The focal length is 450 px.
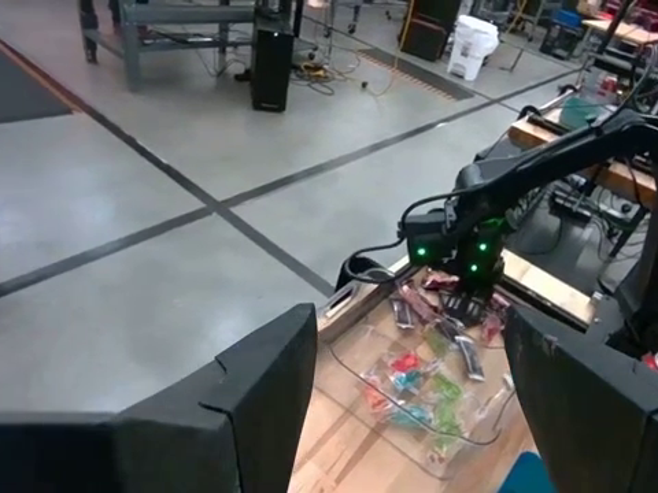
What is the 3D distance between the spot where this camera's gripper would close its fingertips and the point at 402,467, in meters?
0.491

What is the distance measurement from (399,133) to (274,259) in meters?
2.002

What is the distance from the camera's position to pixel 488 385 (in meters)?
0.639

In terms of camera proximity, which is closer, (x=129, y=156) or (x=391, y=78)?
(x=129, y=156)

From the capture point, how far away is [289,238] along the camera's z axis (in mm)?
2279

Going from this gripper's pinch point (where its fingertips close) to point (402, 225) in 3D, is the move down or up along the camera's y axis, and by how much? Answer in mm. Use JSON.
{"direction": "up", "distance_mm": 50}

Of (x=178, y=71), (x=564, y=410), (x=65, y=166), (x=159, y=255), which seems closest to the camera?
(x=564, y=410)

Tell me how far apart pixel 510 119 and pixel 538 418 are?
507.5 centimetres

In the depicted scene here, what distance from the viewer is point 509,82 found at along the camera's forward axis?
5483 mm

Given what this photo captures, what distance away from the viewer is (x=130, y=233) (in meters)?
2.112

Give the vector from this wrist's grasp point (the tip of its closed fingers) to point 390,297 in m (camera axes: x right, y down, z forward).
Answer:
(0.084, 0.068, 0.647)

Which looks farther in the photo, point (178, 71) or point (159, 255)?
point (178, 71)

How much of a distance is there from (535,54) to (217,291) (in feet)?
19.334

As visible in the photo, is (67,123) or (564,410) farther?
(67,123)

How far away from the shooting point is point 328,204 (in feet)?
8.554

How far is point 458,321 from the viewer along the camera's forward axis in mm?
727

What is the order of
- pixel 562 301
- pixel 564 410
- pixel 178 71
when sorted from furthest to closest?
1. pixel 178 71
2. pixel 562 301
3. pixel 564 410

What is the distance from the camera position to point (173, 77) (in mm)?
3646

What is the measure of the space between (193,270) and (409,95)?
3.311 m

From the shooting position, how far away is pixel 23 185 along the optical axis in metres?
2.254

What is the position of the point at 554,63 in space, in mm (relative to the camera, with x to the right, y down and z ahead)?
(3241, -2638, 6059)

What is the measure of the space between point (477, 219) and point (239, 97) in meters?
3.382

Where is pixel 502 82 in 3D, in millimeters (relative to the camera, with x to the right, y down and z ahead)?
(2206, -2087, 5440)

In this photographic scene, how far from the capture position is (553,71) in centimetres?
592.1

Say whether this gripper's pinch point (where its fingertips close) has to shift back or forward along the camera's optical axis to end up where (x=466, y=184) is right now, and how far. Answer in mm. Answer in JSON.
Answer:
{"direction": "forward", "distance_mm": 447}

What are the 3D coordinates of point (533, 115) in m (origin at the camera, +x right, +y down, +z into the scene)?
(0.841, -0.538, 1.741)

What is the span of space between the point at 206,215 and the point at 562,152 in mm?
2017
